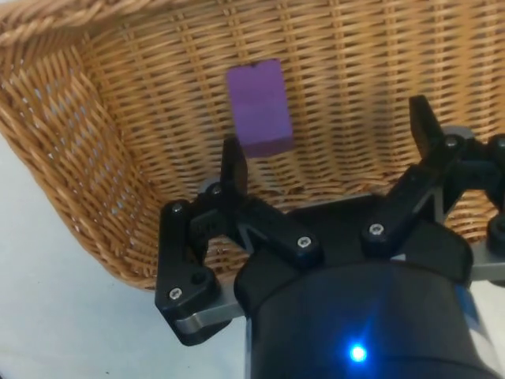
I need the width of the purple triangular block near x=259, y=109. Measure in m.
roughly 0.031 m
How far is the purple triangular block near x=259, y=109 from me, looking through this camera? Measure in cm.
roughly 26.1 cm
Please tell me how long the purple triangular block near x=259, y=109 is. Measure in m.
roughly 0.054 m
